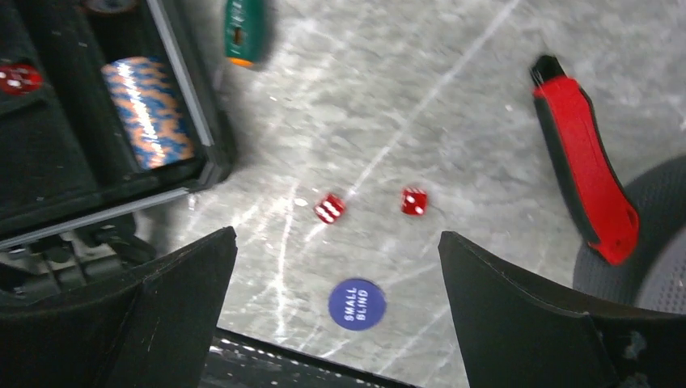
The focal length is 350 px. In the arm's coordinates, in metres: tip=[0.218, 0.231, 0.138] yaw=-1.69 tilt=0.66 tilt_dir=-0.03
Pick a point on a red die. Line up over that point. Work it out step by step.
Red die: pixel (329, 209)
Where the gripper would land: (353, 181)
Gap right in the image ≈ -0.017 m
Gap up in the image ≈ -0.018 m
Image right, in the arm's axes = (cos(yaw), sin(yaw)) = (cos(-1.69), sin(-1.69)) = (-0.119, -0.993)
Image up, in the arm's axes = (-sin(yaw), cos(yaw)) = (0.993, -0.119)
Move = gap right * image right + gap up * image up = -0.017 * (-0.119, -0.993) + (-0.018) * (0.993, -0.119) = (-0.016, 0.019) m
New position = tip + move = (0.218, 0.231) + (-0.016, 0.019) = (0.202, 0.250) m
Length of the move = sqrt((-0.016)^2 + 0.019^2) = 0.025 m
Lined up to begin with (within 0.02 m)? 0.025 >= 0.02, so no
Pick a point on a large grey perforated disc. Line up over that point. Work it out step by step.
Large grey perforated disc: pixel (661, 297)
Where the gripper would land: (353, 181)
Gap right in the image ≈ 0.194 m
Gap up in the image ≈ -0.059 m
Image right, in the arm's axes = (cos(yaw), sin(yaw)) = (cos(-1.69), sin(-1.69)) = (-0.119, -0.993)
Image up, in the arm's axes = (-sin(yaw), cos(yaw)) = (0.993, -0.119)
Move = gap right * image right + gap up * image up = 0.194 * (-0.119, -0.993) + (-0.059) * (0.993, -0.119) = (-0.082, -0.186) m
New position = tip + move = (0.218, 0.231) + (-0.082, -0.186) = (0.136, 0.045) m
Length of the move = sqrt((-0.082)^2 + (-0.186)^2) = 0.203 m
Lined up to begin with (within 0.02 m)? 0.203 >= 0.02, so no
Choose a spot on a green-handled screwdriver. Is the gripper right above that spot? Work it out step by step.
Green-handled screwdriver: pixel (241, 31)
Where the gripper would land: (353, 181)
Gap right in the image ≈ -0.072 m
Gap up in the image ≈ 0.104 m
Image right, in the arm's axes = (cos(yaw), sin(yaw)) = (cos(-1.69), sin(-1.69)) = (-0.119, -0.993)
Image up, in the arm's axes = (-sin(yaw), cos(yaw)) = (0.993, -0.119)
Move = gap right * image right + gap up * image up = -0.072 * (-0.119, -0.993) + 0.104 * (0.993, -0.119) = (0.112, 0.059) m
New position = tip + move = (0.218, 0.231) + (0.112, 0.059) = (0.330, 0.290) m
Length of the move = sqrt(0.112^2 + 0.059^2) = 0.127 m
Lined up (within 0.02 m)? 0.127 >= 0.02, so no
